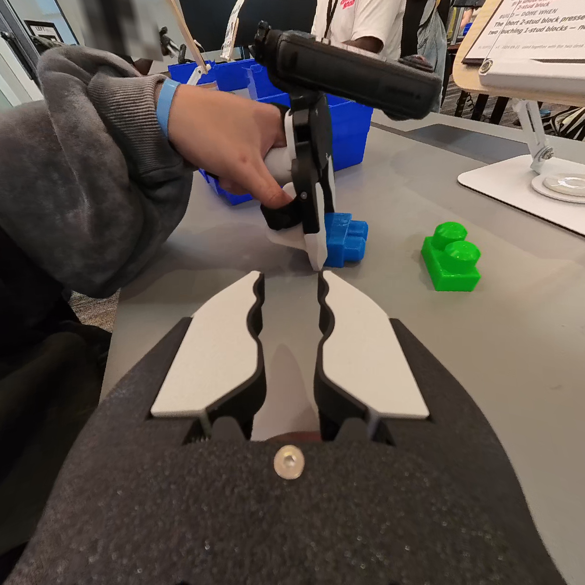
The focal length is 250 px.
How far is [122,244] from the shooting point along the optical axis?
0.718 ft

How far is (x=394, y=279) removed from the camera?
0.249 meters

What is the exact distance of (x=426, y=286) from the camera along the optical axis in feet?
0.777

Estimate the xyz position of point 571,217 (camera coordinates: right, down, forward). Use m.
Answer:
(0.317, -0.086, 0.278)

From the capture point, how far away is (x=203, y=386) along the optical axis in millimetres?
68

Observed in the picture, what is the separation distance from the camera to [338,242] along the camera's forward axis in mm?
250

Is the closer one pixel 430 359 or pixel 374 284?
pixel 430 359

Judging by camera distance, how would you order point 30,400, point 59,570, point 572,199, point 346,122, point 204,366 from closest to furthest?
point 59,570 → point 204,366 → point 30,400 → point 572,199 → point 346,122

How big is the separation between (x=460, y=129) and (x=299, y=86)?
550mm

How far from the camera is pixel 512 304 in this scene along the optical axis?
211 mm

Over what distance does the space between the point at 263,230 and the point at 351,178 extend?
0.202m

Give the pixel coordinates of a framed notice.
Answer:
[41,30]

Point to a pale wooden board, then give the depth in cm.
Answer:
[462, 52], 31.0 cm

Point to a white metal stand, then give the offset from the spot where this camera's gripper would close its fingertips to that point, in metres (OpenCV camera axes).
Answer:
(535, 148), offset (0.342, -0.193, 0.202)

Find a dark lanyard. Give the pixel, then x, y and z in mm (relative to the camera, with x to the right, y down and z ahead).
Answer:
(330, 18), at (159, -1159, 1039)

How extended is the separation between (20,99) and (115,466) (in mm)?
5312

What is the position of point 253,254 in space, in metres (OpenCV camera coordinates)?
(-0.049, -0.048, 0.306)

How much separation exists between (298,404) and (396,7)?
1.412 meters

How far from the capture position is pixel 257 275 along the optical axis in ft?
0.392

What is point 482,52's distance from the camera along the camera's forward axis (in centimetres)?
28.4

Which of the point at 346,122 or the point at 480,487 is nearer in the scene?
the point at 480,487
